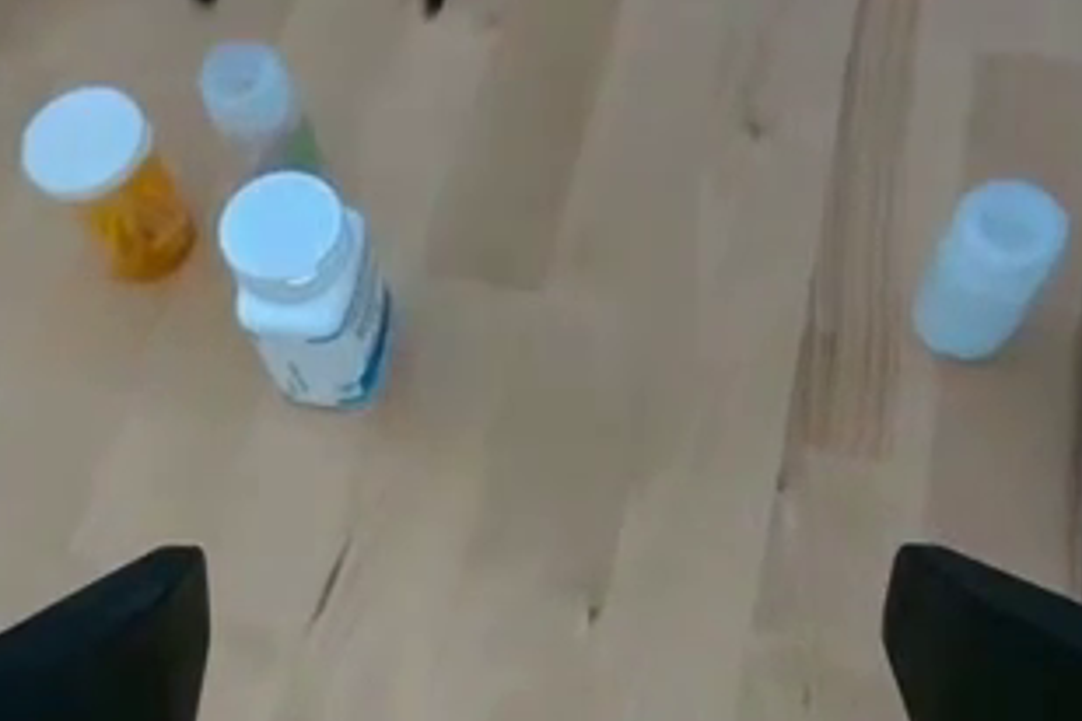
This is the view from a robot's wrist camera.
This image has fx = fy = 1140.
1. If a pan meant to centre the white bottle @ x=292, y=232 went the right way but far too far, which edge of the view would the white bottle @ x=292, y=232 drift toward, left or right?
right
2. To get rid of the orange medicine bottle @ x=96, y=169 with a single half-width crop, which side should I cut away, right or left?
left
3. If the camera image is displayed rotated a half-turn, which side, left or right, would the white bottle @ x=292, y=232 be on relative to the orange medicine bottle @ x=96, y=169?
left
